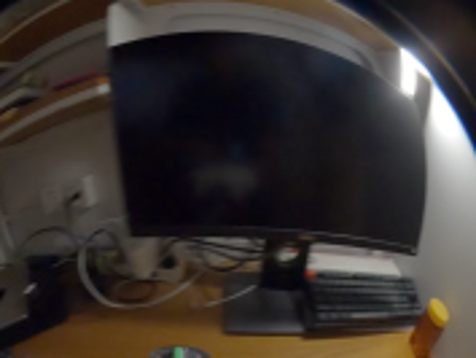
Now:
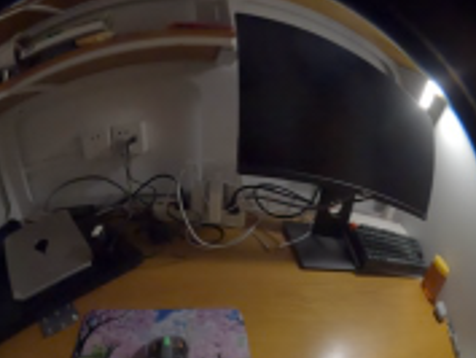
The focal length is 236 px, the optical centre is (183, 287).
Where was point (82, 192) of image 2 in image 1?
[49, 241]
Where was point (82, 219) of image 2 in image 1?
[39, 270]
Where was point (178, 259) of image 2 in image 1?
[100, 317]
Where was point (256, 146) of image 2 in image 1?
[142, 204]
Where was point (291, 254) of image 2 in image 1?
[220, 315]
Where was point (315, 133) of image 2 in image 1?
[214, 170]
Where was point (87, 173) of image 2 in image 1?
[51, 225]
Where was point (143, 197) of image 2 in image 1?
[95, 250]
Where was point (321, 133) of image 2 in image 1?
[222, 168]
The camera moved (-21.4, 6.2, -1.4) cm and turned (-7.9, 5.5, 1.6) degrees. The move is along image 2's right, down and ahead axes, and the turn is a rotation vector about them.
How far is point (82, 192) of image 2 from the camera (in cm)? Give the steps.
Match in image 1: (49, 241)
Lens distortion: too large to triangulate
Estimated depth: about 64.4 cm
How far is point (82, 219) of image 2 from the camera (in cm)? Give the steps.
Match in image 1: (39, 270)
Lens distortion: too large to triangulate
Estimated depth: about 58.2 cm
